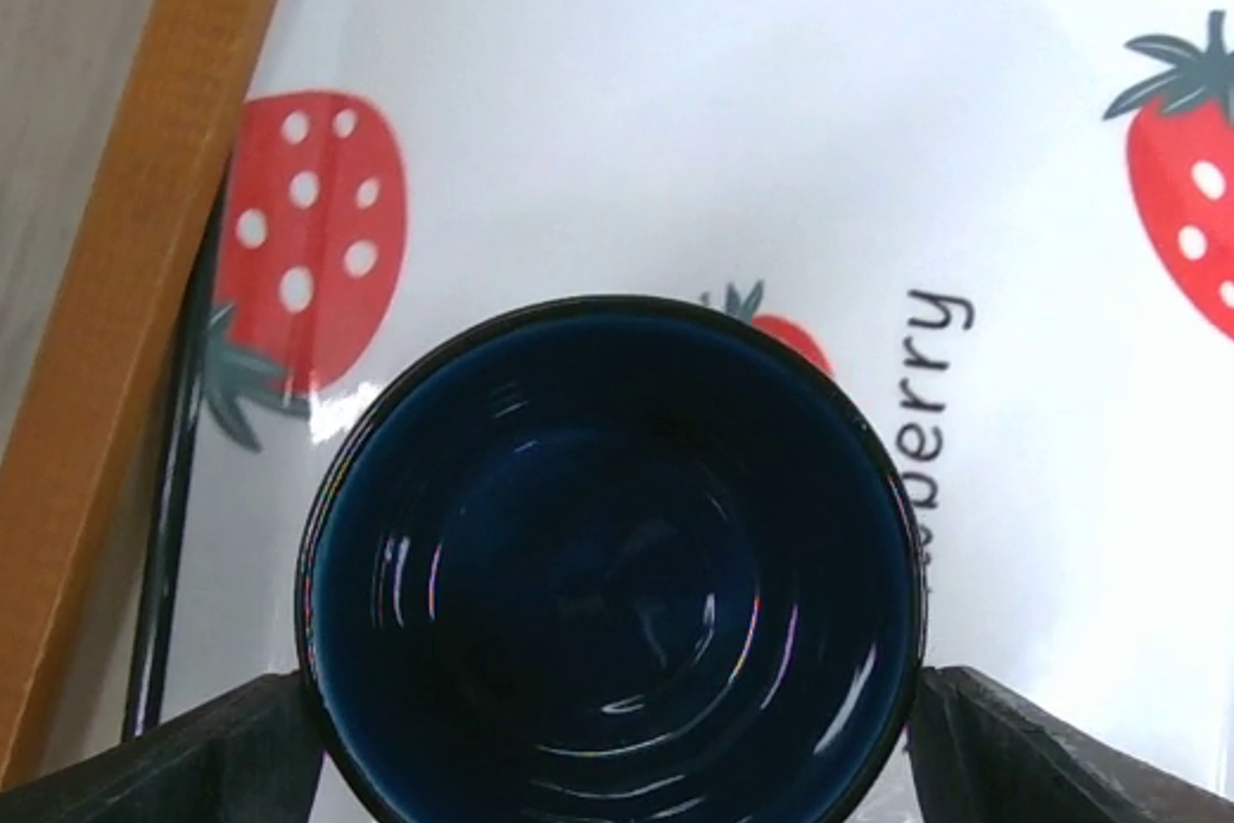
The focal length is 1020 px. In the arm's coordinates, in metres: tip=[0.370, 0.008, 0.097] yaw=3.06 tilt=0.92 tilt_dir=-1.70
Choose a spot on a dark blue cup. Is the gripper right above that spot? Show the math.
Dark blue cup: at (613, 605)
Where the gripper would land: (616, 688)
Gap right in the picture ≈ -0.001 m
Gap up in the picture ≈ 0.013 m
Picture right, in the arm's axes = (cos(yaw), sin(yaw)) = (cos(3.06), sin(3.06)) = (-0.997, 0.082)
Picture up, in the arm's axes = (-sin(yaw), cos(yaw)) = (-0.082, -0.997)
Move = gap right × picture right + gap up × picture up = -0.001 × (-0.997, 0.082) + 0.013 × (-0.082, -0.997) = (0.000, -0.013) m
Goal = tip + move = (0.370, 0.008) + (0.000, -0.013) = (0.370, -0.005) m
Length of the move = √(0.000² + (-0.013)²) = 0.013 m
Lined up (within 0.02 m)? 0.013 < 0.02, so yes
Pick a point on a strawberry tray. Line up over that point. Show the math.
Strawberry tray: at (1126, 537)
Where the gripper would land: (616, 688)
Gap right in the picture ≈ 0.122 m
Gap up in the picture ≈ 0.031 m
Picture right, in the arm's axes = (cos(yaw), sin(yaw)) = (cos(3.06), sin(3.06)) = (-0.997, 0.082)
Picture up, in the arm's axes = (-sin(yaw), cos(yaw)) = (-0.082, -0.997)
Move = gap right × picture right + gap up × picture up = 0.122 × (-0.997, 0.082) + 0.031 × (-0.082, -0.997) = (-0.124, -0.021) m
Goal = tip + move = (0.370, 0.008) + (-0.124, -0.021) = (0.246, -0.013) m
Length of the move = √((-0.124)² + (-0.021)²) = 0.126 m
Lined up before the move (within 0.02 m)? 0.126 ≥ 0.02, so no
